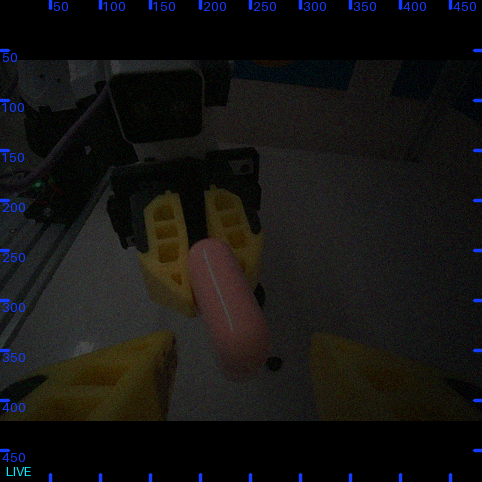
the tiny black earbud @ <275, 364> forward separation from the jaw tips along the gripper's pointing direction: 0.14 m
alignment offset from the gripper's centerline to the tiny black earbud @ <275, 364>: 0.03 m right; 0.17 m down
